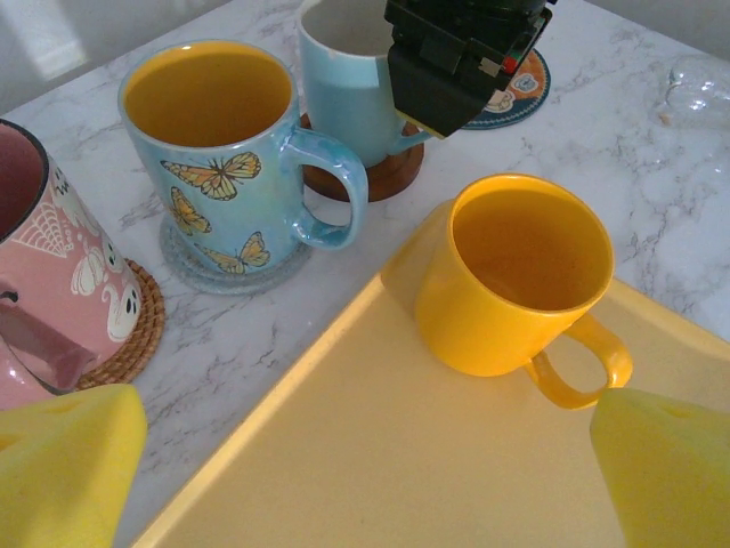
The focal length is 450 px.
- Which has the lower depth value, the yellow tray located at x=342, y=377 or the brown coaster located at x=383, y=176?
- The yellow tray
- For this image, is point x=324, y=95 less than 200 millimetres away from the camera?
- No
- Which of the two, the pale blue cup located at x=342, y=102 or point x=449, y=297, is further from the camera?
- The pale blue cup located at x=342, y=102
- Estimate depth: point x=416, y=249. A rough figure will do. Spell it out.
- Three hundred eighteen millimetres
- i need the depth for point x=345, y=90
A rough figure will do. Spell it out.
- Two hundred seventy-five millimetres
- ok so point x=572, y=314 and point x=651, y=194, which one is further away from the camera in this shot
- Point x=651, y=194
